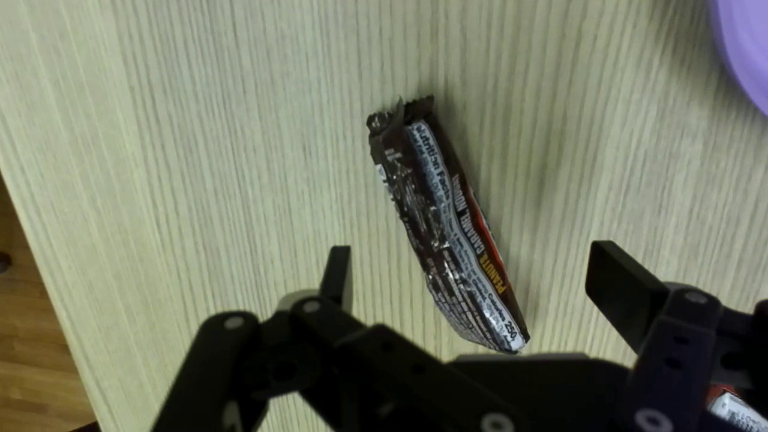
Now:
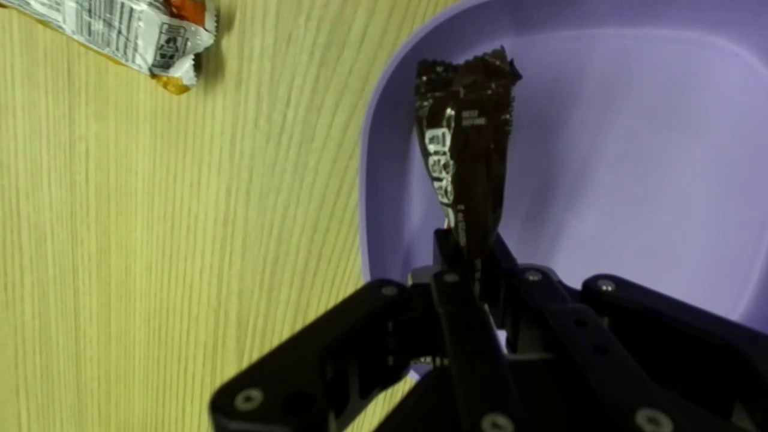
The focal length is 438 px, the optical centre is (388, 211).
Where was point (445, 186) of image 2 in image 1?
moved
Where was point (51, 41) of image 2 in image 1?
out of view
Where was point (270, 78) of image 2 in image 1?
out of view
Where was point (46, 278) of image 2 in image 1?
[205, 196]
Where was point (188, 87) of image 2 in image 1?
out of view
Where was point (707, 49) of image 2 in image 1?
out of view
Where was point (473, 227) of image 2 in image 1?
moved
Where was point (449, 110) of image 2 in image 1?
moved
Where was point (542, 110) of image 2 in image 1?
out of view
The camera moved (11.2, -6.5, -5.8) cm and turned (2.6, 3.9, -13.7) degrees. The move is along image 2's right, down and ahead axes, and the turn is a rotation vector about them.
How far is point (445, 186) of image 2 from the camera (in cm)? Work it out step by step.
In image 1: it moved, so can't triangulate
Depth ≈ 14.0 cm
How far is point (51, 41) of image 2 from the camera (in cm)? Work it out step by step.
In image 1: out of view, so can't triangulate
Depth ≈ 23.1 cm
